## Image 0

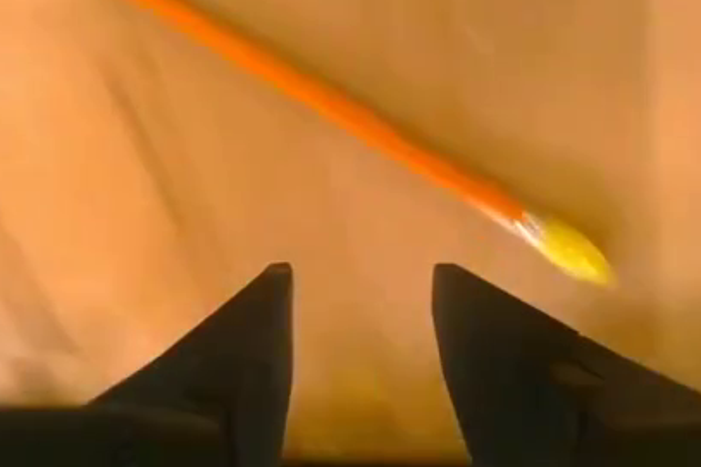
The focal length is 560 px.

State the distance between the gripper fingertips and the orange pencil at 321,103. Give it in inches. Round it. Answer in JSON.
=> {"answer_in": 3}
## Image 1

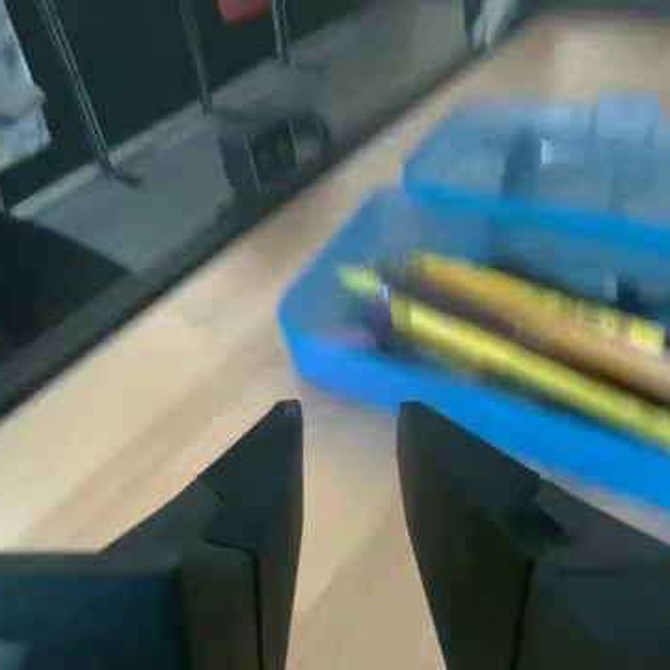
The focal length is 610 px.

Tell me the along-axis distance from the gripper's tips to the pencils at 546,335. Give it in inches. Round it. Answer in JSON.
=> {"answer_in": 6}
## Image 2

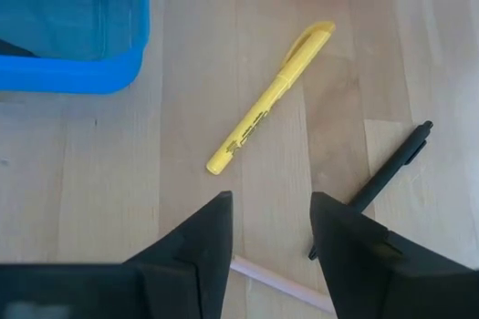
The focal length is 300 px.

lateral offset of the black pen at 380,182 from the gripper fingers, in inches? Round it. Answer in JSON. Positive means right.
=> {"right_in": 3}
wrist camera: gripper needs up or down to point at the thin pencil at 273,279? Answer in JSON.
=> {"answer": "down"}
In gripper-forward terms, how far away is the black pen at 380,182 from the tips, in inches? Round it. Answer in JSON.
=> {"answer_in": 3}
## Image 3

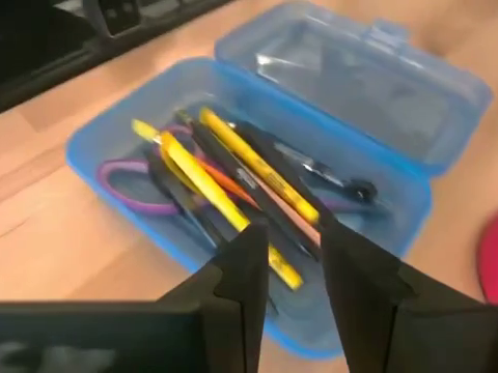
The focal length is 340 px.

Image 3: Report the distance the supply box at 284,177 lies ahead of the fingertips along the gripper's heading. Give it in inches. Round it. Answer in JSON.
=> {"answer_in": 5}
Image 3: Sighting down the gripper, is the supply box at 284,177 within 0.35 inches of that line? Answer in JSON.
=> {"answer": false}
